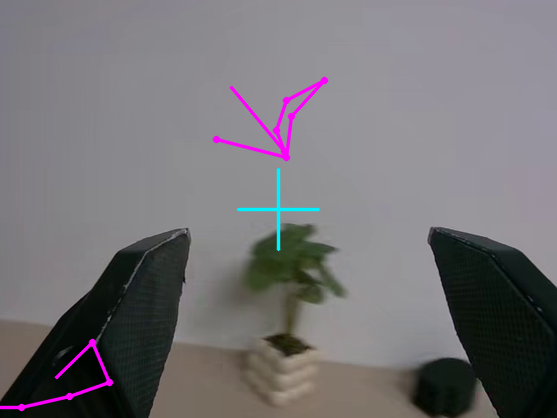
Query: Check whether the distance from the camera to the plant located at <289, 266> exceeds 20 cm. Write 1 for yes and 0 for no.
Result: 1
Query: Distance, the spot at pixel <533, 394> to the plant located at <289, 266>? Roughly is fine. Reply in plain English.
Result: ~47 cm
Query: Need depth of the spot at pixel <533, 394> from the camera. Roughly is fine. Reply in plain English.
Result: I'd estimate 6 cm.
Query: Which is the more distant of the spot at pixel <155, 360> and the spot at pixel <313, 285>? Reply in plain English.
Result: That's the spot at pixel <313, 285>.
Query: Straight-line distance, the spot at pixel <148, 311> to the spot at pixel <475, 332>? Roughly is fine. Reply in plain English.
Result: Straight line: 7 cm.
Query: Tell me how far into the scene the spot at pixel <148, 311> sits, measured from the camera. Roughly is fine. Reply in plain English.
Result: Looks like 7 cm.
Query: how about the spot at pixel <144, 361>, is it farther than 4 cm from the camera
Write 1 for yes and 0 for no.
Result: 1
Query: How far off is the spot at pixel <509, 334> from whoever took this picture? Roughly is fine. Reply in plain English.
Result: Approximately 7 cm.
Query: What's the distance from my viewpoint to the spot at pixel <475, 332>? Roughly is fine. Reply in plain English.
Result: 8 cm or so.
